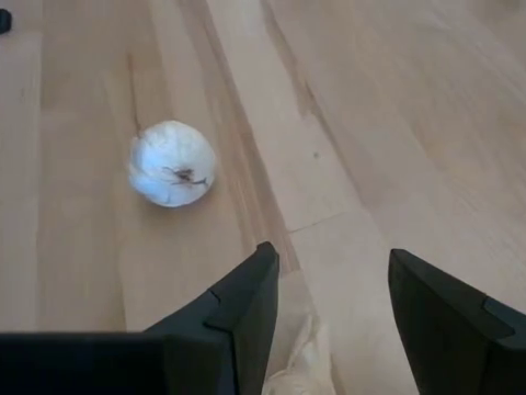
**Question:** Before I do anything, I need to know how wide the garlic bulb is. (in millimetres)
**Answer:** 44

**Question:** Along the viewing direction, how far away is the garlic bulb, in millimetres?
**Answer:** 180

